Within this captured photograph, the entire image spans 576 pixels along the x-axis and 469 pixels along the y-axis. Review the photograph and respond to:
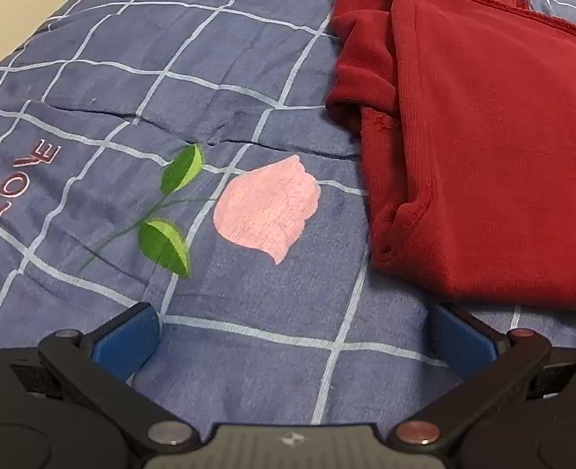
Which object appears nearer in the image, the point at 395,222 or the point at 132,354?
the point at 132,354

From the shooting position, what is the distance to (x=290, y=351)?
13.9 cm

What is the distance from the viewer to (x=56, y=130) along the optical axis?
19.6cm

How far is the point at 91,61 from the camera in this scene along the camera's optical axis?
22.4 cm

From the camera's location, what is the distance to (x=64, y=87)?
213 mm

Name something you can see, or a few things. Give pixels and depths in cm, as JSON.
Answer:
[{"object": "dark red knit garment", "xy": [518, 132], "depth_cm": 18.8}, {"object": "blue checked bedspread", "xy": [91, 86], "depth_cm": 21.3}]

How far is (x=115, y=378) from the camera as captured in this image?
78 millimetres

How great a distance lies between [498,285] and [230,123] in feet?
0.468

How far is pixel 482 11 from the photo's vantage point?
25.6cm

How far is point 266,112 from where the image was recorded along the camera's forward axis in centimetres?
20.8

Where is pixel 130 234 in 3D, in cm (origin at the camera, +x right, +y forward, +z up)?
(-6.6, 16.9, -0.1)

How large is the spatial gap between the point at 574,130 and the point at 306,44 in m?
0.167

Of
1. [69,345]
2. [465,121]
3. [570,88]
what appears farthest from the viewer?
[570,88]

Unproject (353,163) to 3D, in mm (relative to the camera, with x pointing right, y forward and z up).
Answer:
(30, 189, 32)

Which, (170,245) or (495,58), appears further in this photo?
(495,58)

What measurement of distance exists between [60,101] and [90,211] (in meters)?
0.085

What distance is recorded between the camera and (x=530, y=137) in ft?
0.613

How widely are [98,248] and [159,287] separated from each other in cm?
3.5
